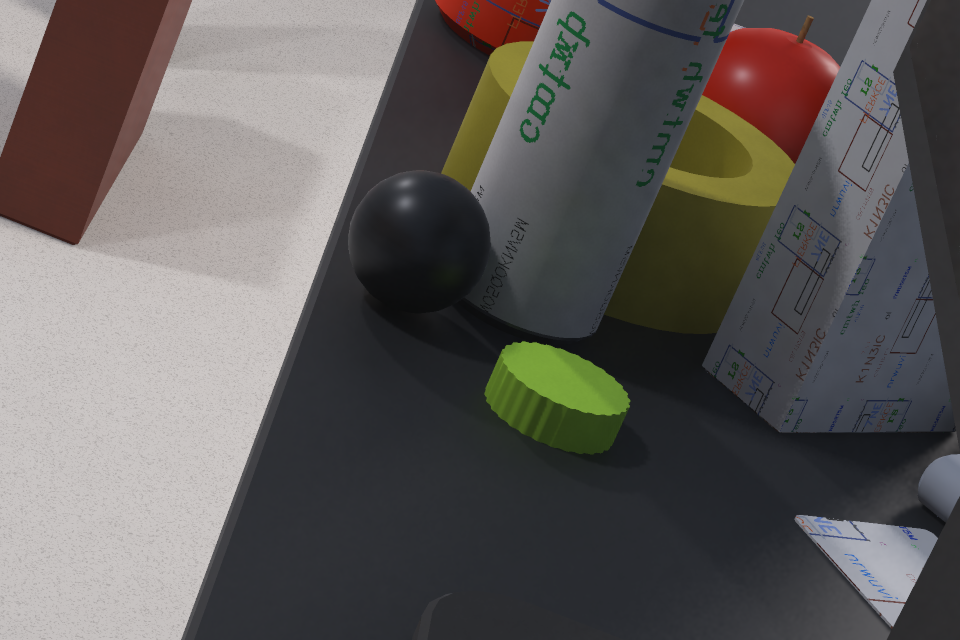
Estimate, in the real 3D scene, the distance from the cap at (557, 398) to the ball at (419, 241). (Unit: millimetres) 65
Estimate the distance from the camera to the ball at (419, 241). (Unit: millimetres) 925
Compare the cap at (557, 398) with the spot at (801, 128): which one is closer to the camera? cap at (557, 398)
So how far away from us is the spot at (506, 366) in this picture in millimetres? 910
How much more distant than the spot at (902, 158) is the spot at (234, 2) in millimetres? 2427
